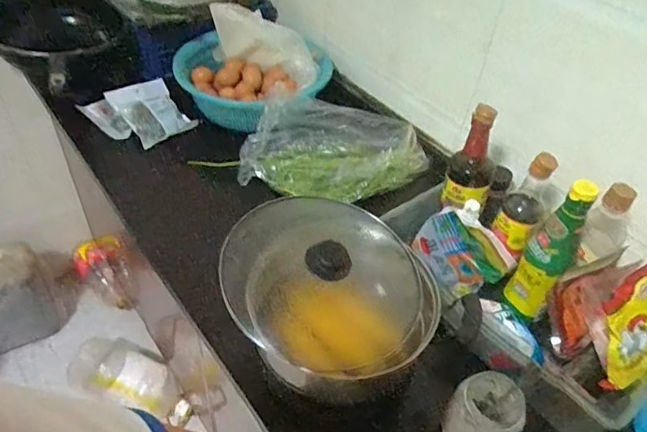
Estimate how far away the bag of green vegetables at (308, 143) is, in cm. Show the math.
Opposite edges: (190, 161), (428, 167)
Real size ~ 44.9 cm
Size in pixels = sqrt((428 - 190)**2 + (167 - 161)**2) = 238 px
Focal length ~ 510 px
Depth = focal length * real size / size in pixels = 510 * 44.9 / 238 = 96.2 cm
